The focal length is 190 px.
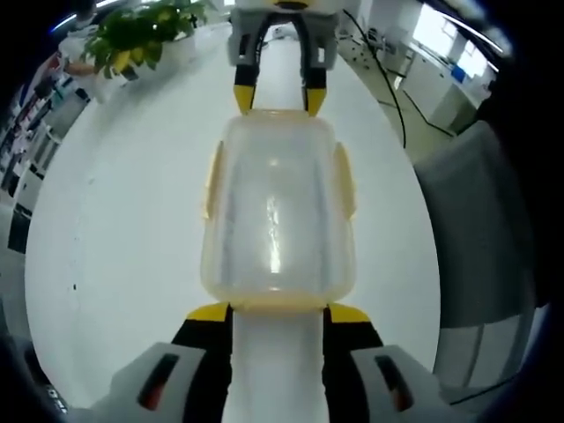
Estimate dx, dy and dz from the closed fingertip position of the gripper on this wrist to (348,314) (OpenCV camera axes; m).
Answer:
(0.039, 0.001, -0.039)

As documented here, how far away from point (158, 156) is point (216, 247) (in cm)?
18.6

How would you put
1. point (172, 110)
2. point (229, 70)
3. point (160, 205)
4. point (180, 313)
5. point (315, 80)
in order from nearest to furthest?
point (315, 80) < point (180, 313) < point (160, 205) < point (172, 110) < point (229, 70)

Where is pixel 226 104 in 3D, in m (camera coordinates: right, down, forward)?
(-0.098, -0.206, 0.283)

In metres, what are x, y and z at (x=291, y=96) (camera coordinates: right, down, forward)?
(0.021, -0.227, 0.295)

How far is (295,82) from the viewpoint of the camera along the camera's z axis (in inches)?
12.56

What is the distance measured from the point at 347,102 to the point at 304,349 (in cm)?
40.6

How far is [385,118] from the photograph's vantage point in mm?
295

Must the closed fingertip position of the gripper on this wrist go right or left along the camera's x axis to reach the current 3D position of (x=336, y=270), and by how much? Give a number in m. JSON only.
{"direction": "right", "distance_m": 0.063}

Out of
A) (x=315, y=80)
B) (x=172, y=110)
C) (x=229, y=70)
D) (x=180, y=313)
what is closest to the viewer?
(x=315, y=80)

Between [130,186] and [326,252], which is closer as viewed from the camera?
[326,252]

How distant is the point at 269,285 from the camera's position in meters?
0.168

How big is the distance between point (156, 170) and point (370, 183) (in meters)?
0.310

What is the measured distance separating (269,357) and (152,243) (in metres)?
0.189

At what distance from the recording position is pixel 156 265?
0.181m

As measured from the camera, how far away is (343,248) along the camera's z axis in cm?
19.7

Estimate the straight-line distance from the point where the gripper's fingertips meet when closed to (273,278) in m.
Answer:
0.047

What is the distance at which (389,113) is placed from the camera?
159.9 cm

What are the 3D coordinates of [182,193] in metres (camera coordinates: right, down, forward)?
(-0.125, -0.032, 0.216)

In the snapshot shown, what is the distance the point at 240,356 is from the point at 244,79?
0.897ft

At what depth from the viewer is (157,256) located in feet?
0.608

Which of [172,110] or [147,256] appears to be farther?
[172,110]

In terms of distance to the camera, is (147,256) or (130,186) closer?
(147,256)

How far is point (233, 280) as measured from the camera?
0.558 ft

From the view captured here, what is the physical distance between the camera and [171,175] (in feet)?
0.738

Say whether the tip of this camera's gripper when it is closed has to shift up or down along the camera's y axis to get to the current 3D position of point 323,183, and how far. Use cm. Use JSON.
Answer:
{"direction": "up", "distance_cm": 9.2}

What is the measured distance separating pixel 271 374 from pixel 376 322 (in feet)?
0.426
